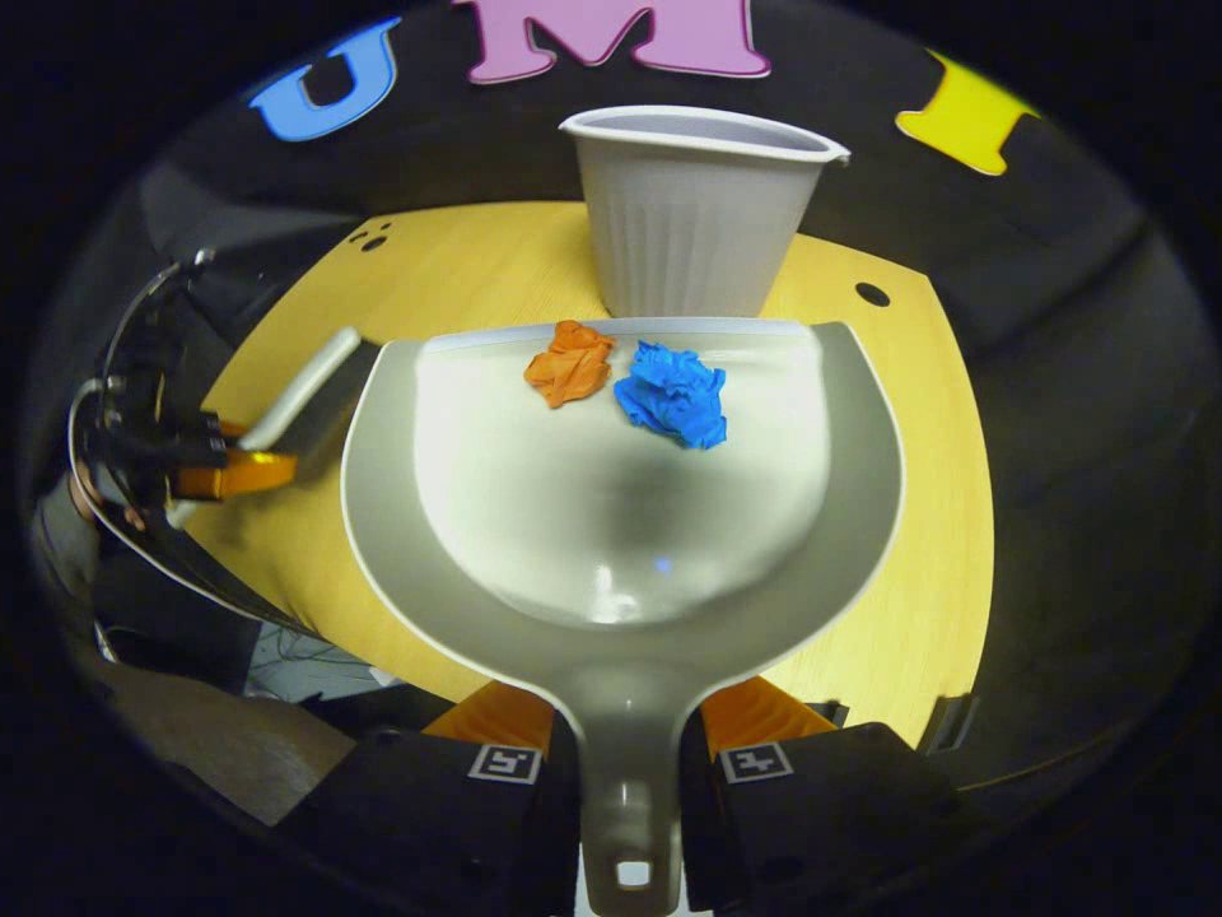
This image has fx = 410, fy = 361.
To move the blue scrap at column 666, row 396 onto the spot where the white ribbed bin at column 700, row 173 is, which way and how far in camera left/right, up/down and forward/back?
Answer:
30 millimeters to the right, 173 millimeters up, 22 millimeters forward.
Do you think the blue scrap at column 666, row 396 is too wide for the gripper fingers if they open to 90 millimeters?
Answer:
No.
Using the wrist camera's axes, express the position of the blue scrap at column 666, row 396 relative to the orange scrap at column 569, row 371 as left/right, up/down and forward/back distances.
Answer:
41 millimeters to the right, 14 millimeters down, 6 millimeters back.
